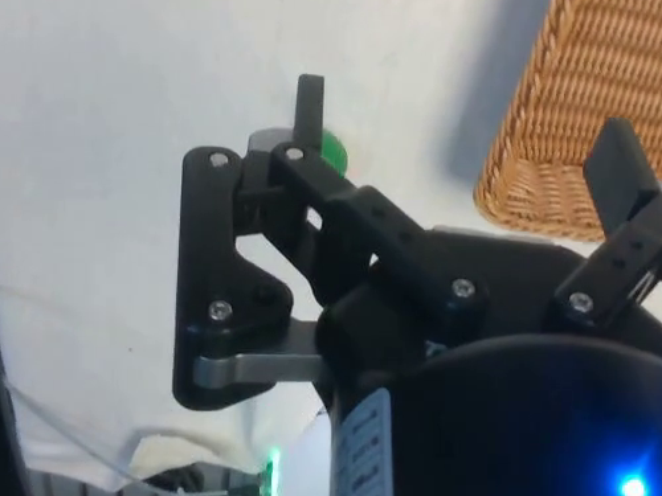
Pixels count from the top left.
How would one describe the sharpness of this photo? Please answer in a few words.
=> Somewhat soft and slightly blurry.
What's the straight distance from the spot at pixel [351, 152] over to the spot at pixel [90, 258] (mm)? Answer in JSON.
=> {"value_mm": 247}
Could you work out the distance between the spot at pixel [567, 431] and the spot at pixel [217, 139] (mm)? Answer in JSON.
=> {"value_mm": 519}
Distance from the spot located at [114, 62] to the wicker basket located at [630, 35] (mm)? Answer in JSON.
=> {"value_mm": 346}
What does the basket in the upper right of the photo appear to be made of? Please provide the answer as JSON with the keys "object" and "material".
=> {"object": "basket", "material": "wicker"}
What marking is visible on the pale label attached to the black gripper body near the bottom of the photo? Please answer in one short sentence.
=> The label bears several lines of small, illegible print.
